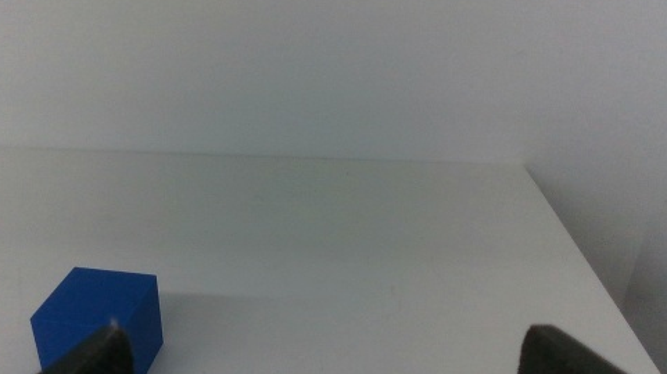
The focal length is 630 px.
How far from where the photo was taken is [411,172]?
2.097 feet

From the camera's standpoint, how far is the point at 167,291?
0.428 metres

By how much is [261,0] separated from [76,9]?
174 mm

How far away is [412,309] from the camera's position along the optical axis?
0.428 metres

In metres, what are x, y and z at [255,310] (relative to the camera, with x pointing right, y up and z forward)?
(-0.052, -0.083, 0.414)

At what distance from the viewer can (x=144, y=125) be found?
633mm

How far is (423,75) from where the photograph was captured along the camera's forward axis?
2.038 feet

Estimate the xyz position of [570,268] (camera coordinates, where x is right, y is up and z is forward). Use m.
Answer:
(0.178, -0.062, 0.489)

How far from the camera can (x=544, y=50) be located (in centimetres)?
61.5

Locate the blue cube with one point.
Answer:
(99, 320)

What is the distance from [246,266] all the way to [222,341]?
87mm

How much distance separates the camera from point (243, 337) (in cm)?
38.9

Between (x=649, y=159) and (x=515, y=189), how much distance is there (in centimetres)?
15.9

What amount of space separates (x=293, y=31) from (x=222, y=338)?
32.4cm

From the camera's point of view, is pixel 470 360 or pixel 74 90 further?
pixel 74 90

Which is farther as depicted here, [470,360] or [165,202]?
[165,202]

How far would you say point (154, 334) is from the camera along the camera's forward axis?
1.186ft

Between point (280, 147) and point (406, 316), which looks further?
point (280, 147)
